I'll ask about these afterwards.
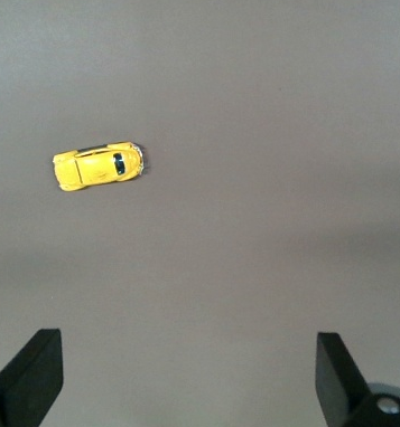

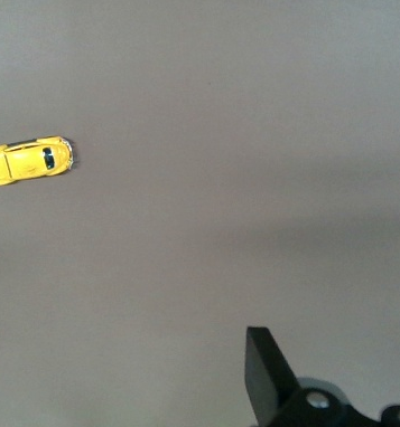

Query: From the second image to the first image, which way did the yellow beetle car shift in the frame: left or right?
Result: Right.
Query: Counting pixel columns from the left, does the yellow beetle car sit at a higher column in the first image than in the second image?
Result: Yes.
